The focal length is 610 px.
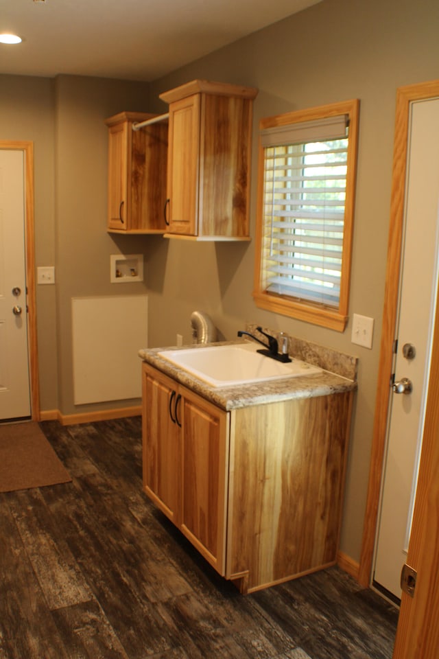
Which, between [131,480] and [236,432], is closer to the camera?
[236,432]

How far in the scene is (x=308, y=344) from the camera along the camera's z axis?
2.95 meters

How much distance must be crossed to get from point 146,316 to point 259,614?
9.19ft

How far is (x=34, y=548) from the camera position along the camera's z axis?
2.97 meters

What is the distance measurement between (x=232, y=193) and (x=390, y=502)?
5.74 ft

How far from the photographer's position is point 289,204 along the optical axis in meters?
3.05

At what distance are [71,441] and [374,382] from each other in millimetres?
2524

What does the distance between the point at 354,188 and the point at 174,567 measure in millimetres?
1878

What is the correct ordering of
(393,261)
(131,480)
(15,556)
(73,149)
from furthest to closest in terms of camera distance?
(73,149) → (131,480) → (15,556) → (393,261)

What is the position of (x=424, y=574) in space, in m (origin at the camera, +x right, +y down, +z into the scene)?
(0.34, 0.41, 1.02)

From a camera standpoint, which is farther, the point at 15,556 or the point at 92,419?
the point at 92,419

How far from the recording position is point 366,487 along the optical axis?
2666mm

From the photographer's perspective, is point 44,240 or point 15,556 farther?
point 44,240

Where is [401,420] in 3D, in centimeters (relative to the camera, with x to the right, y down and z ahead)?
(73, 36, 246)

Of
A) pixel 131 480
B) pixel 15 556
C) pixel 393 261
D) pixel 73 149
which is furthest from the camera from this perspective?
pixel 73 149

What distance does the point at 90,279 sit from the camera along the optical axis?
461cm

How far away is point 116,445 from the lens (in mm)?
4270

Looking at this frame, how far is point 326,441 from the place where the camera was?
2.68 metres

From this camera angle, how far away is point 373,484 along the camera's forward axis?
260 centimetres

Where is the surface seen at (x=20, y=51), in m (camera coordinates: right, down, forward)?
(-1.19, -1.66, 3.67)

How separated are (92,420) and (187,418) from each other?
7.37ft

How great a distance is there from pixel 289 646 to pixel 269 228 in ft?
6.46

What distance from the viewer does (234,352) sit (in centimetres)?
323
